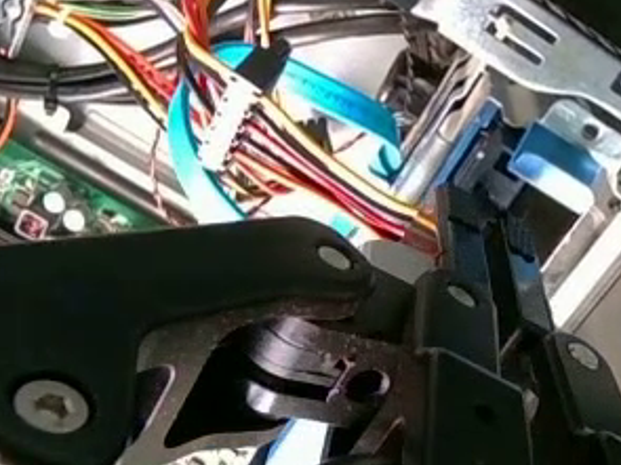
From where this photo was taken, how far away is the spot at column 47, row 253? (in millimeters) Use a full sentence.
Measured from the camera, the spot at column 47, row 253 is 92 millimeters away.
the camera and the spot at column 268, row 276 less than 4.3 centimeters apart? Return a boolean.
false
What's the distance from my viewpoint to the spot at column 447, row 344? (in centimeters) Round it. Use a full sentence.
Relative to the camera, the spot at column 447, row 344 sits at a depth of 11 centimeters.
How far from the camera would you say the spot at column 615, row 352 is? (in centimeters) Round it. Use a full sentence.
The distance between the lens and the spot at column 615, row 352 is 28 centimeters.
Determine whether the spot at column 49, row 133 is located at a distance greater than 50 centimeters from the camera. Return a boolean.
false
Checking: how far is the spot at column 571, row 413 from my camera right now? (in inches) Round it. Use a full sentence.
The spot at column 571, row 413 has a depth from the camera of 4 inches.
